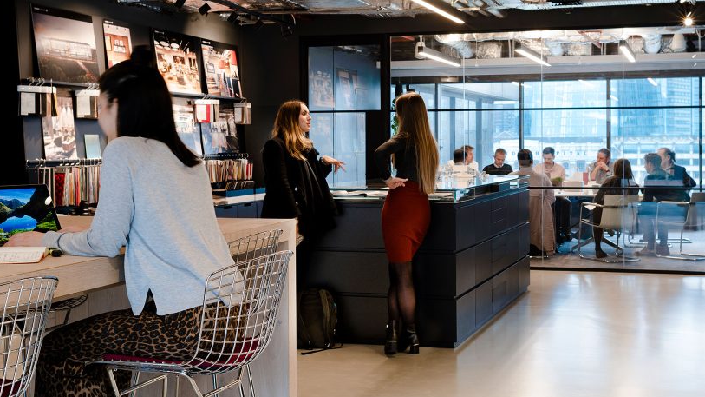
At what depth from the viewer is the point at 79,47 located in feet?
26.7

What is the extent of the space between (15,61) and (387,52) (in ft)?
14.8

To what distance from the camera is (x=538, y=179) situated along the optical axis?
409 inches

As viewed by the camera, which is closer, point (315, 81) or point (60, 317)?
point (60, 317)

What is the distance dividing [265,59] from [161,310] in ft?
27.2

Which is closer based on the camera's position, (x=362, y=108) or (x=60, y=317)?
(x=60, y=317)

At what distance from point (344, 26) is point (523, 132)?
2371mm

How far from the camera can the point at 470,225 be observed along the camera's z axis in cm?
649

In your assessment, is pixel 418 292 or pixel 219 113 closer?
pixel 418 292

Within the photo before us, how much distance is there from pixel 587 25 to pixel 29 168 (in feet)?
19.4

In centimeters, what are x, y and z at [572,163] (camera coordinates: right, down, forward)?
(245, -39, 1032)

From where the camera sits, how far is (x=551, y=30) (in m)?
10.2

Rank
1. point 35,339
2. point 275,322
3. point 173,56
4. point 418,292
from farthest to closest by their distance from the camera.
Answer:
point 173,56 → point 418,292 → point 275,322 → point 35,339

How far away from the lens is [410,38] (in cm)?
1070

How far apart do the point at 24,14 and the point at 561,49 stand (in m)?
5.60

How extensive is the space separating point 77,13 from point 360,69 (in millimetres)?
3633

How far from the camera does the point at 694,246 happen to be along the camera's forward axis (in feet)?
32.3

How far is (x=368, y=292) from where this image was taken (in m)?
6.36

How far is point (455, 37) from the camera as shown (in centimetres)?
1056

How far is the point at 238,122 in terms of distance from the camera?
1060 centimetres

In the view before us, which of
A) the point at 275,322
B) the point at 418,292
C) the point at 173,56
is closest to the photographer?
the point at 275,322

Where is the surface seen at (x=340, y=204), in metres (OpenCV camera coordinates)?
(-0.08, 0.04, 6.39)

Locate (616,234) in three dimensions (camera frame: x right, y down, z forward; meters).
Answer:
(2.90, 0.40, 10.16)
